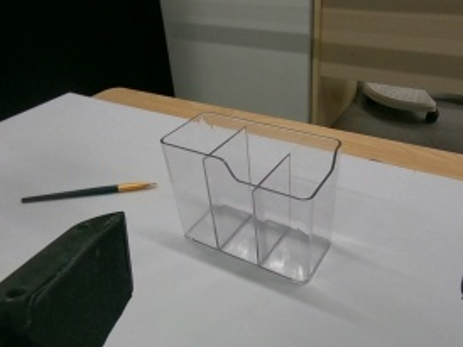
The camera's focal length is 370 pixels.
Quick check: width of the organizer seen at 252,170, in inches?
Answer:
5.1
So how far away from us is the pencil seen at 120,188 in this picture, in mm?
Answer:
403
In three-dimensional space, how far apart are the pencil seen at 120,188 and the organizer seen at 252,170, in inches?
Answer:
6.6
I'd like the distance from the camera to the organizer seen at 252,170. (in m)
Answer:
0.323
